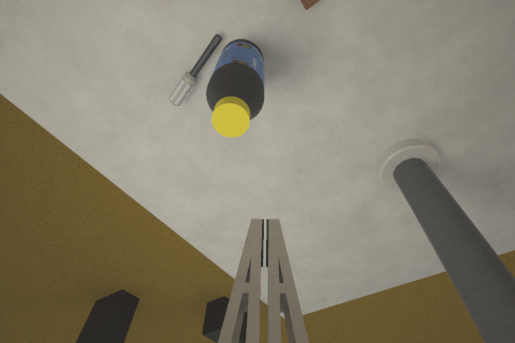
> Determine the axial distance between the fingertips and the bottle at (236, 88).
6.2 inches
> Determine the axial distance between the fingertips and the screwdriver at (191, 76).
10.6 inches
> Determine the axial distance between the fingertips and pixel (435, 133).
11.3 inches
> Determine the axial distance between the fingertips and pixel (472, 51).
11.4 inches
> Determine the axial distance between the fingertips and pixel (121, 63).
11.1 inches
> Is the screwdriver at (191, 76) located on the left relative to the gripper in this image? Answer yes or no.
Yes
